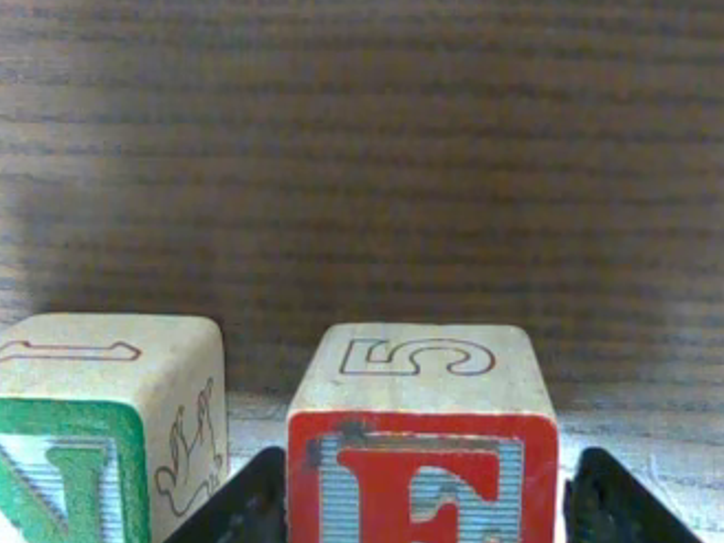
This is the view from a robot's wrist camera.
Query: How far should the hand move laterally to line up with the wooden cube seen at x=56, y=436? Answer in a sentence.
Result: Taken left-right from the claw, the wooden cube seen at x=56, y=436 is located 4.0 cm to the left.
